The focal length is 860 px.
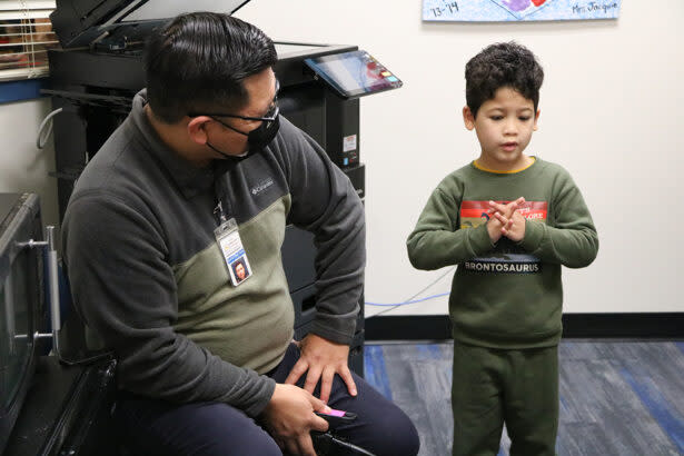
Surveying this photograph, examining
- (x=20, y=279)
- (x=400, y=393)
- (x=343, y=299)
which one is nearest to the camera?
(x=20, y=279)

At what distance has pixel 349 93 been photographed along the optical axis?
2018 millimetres

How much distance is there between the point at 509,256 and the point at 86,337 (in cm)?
86

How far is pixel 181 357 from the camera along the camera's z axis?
1334 mm

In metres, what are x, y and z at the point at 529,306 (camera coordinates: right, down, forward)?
(0.39, 0.16, 1.76)

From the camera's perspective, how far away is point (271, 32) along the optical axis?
8.77ft

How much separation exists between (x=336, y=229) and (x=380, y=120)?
1182 mm

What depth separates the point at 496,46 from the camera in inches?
71.4

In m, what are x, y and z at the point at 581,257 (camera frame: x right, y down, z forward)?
(0.48, 0.06, 1.74)

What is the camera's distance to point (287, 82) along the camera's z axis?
2.00 metres

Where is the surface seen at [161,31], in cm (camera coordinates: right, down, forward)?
(-28, -31, 134)

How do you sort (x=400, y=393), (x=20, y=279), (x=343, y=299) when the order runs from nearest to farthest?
(x=20, y=279)
(x=343, y=299)
(x=400, y=393)

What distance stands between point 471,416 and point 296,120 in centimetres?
80

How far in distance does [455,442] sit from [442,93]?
1.26 meters

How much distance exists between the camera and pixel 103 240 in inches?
50.7

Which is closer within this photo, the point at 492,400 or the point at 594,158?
the point at 492,400

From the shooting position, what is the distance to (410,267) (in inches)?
115

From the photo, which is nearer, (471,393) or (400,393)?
(471,393)

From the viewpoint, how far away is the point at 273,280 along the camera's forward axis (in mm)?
1533

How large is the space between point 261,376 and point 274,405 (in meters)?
0.05

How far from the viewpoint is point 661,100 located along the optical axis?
2.80m

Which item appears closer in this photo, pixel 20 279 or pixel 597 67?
pixel 20 279

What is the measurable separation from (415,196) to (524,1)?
2.32 ft
